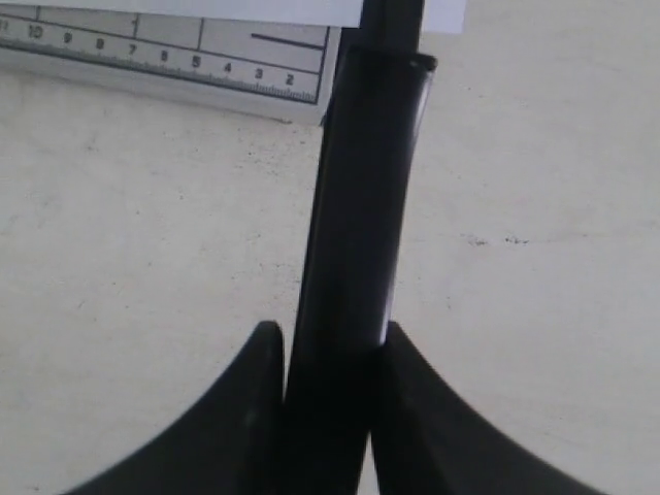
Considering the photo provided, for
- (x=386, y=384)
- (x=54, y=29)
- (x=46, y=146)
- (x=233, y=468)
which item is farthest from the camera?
(x=46, y=146)

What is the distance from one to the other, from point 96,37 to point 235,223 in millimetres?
81

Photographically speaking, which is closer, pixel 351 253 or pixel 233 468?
pixel 233 468

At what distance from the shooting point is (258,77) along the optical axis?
6.48 inches

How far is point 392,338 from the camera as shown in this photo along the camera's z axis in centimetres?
10.7

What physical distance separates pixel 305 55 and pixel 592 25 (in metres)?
0.123

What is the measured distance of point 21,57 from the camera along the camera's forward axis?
0.162 m

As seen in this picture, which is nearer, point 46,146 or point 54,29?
point 54,29

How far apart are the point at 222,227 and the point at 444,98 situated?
103 mm

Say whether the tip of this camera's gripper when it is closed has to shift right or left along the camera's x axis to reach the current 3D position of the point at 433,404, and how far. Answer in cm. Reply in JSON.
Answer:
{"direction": "right", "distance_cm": 1.7}

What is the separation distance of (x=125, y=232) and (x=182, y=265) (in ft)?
0.084

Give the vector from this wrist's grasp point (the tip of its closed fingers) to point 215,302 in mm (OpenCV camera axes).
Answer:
(-46, -1, 86)

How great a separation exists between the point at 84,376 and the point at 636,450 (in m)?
0.232

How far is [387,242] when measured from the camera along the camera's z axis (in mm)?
98

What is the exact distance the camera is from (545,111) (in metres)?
0.207

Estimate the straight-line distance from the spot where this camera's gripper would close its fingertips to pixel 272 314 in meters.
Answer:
0.090

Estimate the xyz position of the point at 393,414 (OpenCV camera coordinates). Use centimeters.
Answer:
(1.1, 3.3, 9.1)

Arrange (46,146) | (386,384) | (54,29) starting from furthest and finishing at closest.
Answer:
(46,146)
(54,29)
(386,384)

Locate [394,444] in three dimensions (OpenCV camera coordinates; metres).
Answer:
(0.011, 0.038, 0.090)

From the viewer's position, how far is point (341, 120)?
0.321ft

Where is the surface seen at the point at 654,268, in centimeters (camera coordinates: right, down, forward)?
(13.6, 1.8, 21.4)

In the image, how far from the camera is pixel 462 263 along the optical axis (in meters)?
0.210

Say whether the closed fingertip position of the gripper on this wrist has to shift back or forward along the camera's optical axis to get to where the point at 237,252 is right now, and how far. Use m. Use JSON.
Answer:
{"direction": "forward", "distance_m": 0.085}

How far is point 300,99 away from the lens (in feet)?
0.543

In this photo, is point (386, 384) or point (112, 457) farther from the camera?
point (112, 457)

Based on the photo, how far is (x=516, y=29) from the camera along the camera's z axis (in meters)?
0.204

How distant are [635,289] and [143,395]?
0.680 feet
